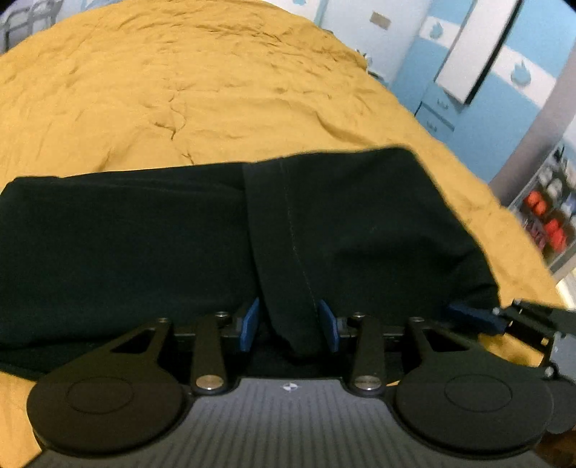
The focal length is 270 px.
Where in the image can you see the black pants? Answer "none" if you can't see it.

324,230

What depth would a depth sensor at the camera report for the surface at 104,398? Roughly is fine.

Somewhere near 47 millimeters.

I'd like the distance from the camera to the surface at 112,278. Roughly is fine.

I'd say 134 millimeters.

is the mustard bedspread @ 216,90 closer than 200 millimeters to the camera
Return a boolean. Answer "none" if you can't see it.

false

